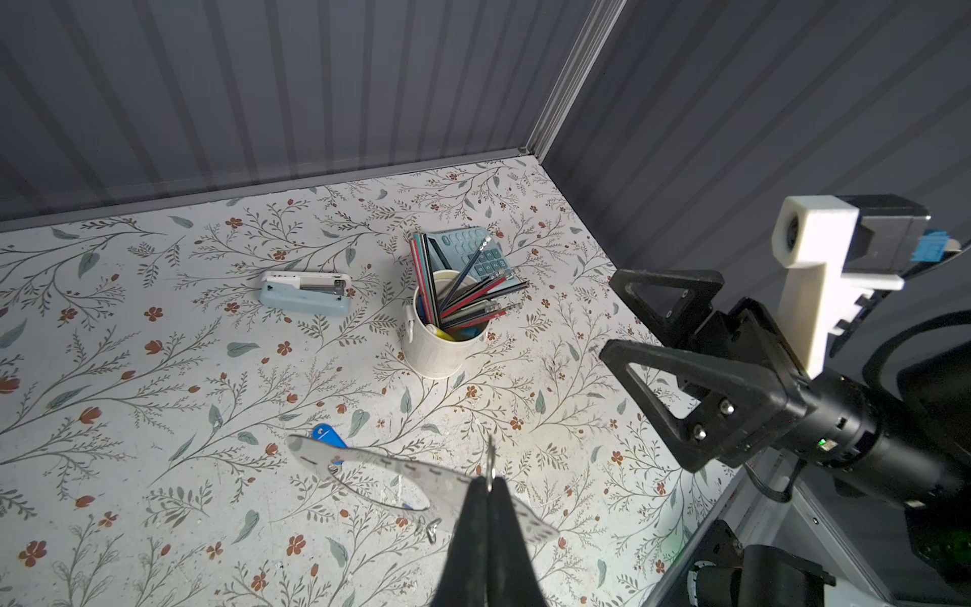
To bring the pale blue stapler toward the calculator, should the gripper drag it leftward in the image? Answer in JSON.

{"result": "no"}

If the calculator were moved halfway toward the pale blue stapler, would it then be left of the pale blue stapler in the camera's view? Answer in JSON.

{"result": "no"}

